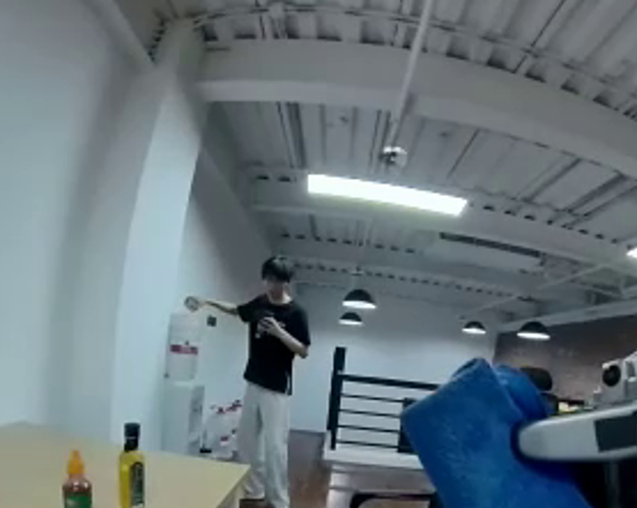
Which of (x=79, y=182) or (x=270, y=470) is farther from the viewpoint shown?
(x=270, y=470)

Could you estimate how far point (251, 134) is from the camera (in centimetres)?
305.2

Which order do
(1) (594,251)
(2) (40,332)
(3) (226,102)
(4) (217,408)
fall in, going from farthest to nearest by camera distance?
(1) (594,251)
(4) (217,408)
(3) (226,102)
(2) (40,332)

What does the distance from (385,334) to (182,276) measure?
3447 mm

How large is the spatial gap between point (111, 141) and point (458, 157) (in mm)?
2529

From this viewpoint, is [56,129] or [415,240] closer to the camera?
[56,129]

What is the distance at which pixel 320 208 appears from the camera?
373.2cm

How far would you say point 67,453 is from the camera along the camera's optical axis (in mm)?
815

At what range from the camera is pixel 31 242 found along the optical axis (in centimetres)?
121.1

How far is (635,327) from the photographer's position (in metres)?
3.748

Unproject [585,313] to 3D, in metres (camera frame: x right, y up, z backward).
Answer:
(4.220, -0.705, -4.628)

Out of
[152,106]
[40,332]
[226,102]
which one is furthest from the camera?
[226,102]

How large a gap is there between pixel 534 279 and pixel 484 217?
2028 millimetres

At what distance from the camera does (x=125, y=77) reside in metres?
1.745

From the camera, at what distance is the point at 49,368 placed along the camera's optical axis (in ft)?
4.129

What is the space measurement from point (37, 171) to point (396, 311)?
483.3 centimetres

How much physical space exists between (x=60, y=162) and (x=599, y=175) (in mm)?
3645

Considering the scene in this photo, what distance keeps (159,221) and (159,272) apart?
269 mm

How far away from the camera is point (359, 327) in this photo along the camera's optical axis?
5226 mm

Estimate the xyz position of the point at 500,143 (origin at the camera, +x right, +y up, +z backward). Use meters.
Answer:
(1.381, 0.920, -2.590)

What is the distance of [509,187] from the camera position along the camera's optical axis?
3.171 meters

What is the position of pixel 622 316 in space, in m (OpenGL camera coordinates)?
(4.462, -0.622, -4.072)

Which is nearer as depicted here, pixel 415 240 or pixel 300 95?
pixel 300 95
